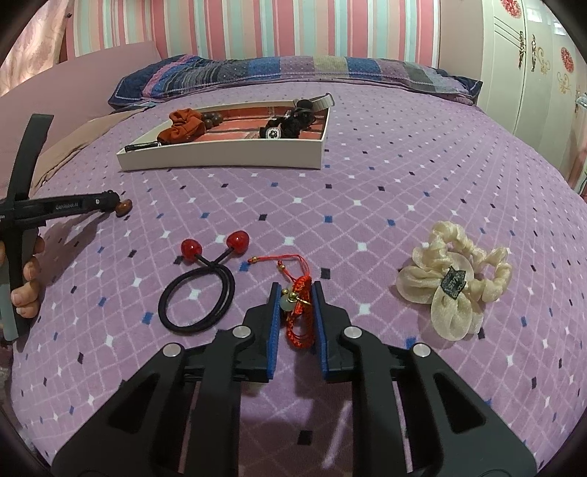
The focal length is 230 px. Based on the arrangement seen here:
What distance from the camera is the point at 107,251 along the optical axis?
162mm

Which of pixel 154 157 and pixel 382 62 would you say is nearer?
pixel 154 157

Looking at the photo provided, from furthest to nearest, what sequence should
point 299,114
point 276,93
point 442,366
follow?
point 276,93, point 299,114, point 442,366

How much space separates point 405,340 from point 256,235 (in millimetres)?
124

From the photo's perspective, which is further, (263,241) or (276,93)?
(276,93)

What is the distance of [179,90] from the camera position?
3.047 feet

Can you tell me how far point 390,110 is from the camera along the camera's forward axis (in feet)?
1.57

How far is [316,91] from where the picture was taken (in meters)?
0.64

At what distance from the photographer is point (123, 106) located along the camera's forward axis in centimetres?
94.2

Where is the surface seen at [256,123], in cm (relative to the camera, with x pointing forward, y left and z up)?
(38.8, 6.7, 20.8)

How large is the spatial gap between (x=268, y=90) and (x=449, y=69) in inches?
53.89

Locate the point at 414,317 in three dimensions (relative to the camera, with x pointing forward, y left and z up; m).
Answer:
(0.113, -0.072, -0.049)

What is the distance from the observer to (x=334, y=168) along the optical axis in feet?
0.80

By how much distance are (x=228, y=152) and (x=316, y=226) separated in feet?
0.49

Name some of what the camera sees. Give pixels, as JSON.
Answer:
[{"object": "red cord bracelet", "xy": [299, 308]}]

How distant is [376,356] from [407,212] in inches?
6.17

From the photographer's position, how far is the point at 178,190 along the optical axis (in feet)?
0.74

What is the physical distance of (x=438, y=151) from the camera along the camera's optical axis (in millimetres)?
298
